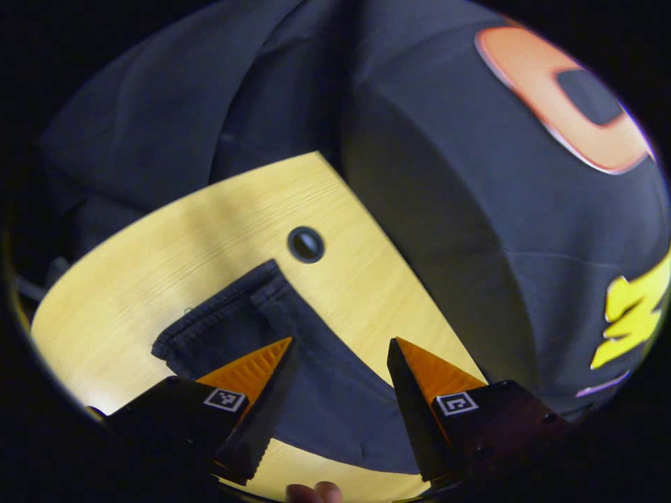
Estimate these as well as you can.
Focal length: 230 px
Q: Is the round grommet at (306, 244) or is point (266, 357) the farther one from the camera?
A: the round grommet at (306, 244)
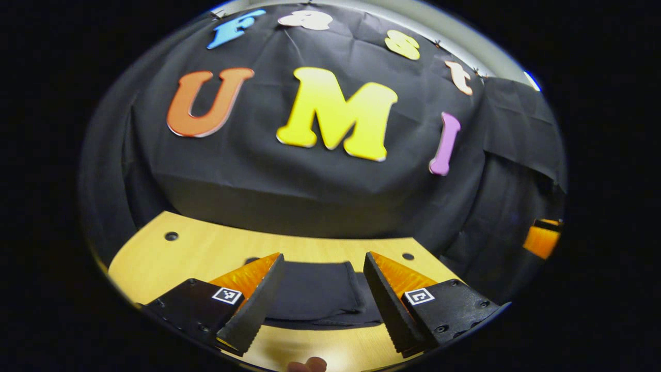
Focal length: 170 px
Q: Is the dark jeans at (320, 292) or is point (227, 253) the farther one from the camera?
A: point (227, 253)
